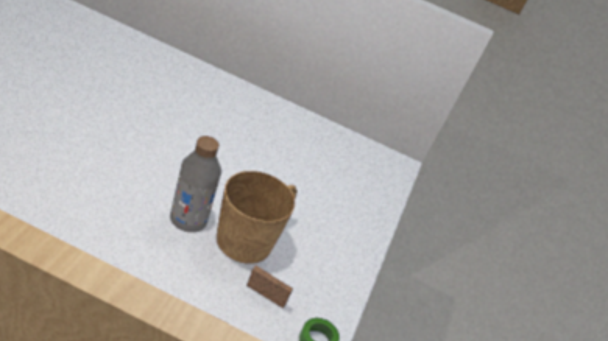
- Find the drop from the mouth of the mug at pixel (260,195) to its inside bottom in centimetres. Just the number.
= 9.0
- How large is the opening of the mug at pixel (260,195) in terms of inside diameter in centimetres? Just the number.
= 9.4
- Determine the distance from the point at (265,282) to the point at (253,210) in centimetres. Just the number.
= 13.5
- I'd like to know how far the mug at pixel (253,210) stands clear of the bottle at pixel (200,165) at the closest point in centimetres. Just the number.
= 0.9
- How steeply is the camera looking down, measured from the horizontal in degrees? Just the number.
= 38
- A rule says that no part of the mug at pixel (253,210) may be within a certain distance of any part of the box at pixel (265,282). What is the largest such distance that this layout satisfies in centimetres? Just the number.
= 2.8
